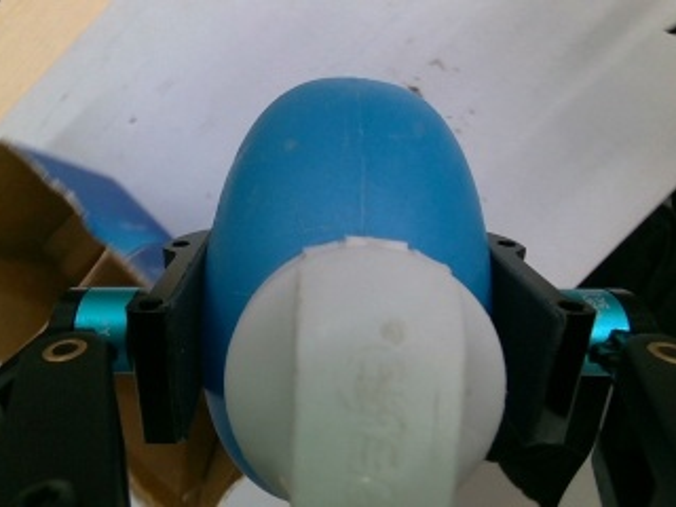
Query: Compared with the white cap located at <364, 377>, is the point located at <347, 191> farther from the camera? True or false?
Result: True
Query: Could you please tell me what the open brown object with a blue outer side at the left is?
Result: A cardboard box
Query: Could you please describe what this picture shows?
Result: A black gripper with teal parts is holding a rounded blue object with a white cap-like part above a white surface, with an open cardboard box at the left.
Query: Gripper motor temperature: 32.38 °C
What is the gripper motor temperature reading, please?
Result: 32.38 °C
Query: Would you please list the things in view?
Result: Blue container with white cap, black gripper fingers, cardboard box, white surface
